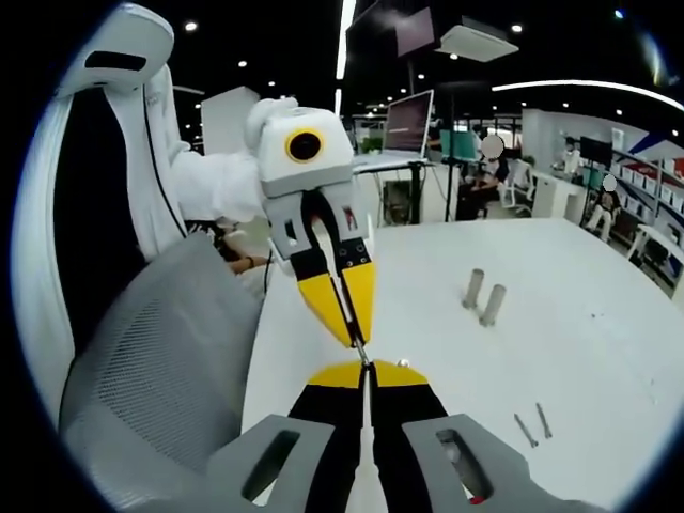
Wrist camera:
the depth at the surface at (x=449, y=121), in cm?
That's 155.3 cm.
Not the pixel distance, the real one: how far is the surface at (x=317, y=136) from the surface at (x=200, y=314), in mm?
I'd say 253 mm.
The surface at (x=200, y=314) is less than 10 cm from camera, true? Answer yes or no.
no
